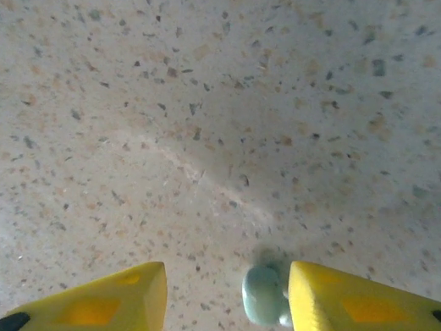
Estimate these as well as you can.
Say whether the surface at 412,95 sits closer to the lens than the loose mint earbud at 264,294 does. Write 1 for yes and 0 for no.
1
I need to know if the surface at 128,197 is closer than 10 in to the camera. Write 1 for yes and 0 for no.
1
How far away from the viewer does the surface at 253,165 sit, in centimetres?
10.8 cm.
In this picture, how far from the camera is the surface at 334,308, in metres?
0.065 m.
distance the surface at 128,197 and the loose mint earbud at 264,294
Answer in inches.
2.4 in.
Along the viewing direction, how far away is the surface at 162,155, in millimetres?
115 mm.
